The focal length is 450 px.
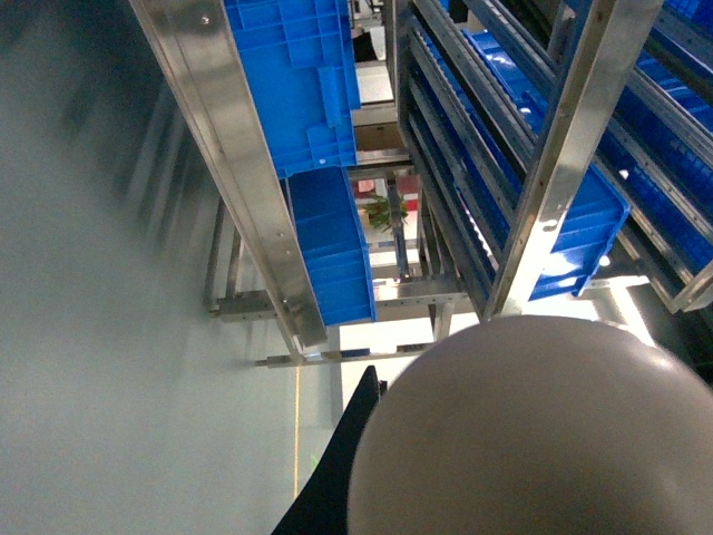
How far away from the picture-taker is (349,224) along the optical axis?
1059mm

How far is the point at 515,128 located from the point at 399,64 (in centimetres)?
75.6

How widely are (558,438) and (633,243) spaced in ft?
5.081

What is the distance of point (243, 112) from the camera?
649 mm

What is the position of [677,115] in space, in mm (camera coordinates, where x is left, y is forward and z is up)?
(-817, 1166, 422)

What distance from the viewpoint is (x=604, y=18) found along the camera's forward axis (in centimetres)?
57.6

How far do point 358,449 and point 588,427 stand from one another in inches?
1.64

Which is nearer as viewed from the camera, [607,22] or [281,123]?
[607,22]

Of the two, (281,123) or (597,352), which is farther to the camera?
(281,123)

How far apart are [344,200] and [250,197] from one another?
365 mm

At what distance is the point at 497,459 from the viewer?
0.071 metres

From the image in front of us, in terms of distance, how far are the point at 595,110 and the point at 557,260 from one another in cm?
46.4

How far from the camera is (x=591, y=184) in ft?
3.307

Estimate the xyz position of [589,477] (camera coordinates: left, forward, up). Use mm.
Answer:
(-34, 67, -31)

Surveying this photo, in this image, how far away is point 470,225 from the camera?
138.9cm

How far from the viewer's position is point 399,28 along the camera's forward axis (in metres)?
1.469

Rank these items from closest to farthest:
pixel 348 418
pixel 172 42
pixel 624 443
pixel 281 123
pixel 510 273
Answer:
pixel 624 443 → pixel 348 418 → pixel 172 42 → pixel 281 123 → pixel 510 273

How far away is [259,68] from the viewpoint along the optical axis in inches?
24.82

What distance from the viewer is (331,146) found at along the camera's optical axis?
764mm

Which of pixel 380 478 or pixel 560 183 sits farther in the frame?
pixel 560 183

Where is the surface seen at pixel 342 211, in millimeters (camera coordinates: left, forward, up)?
(57, 1084, 157)

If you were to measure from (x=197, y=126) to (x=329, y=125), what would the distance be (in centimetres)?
20.2

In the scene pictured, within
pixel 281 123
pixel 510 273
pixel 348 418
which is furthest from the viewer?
pixel 510 273
